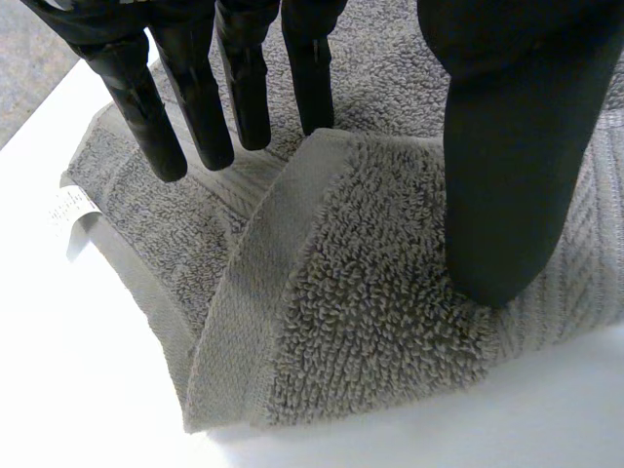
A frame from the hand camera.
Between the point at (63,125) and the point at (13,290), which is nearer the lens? That's the point at (13,290).
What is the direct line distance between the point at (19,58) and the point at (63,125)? Just about 15.1 cm.
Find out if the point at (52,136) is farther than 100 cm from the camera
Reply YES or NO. NO
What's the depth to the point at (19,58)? Its depth is about 47.6 cm.
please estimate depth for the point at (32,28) 47.3 cm from the camera.
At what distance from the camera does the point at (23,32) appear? About 46.9 cm from the camera.
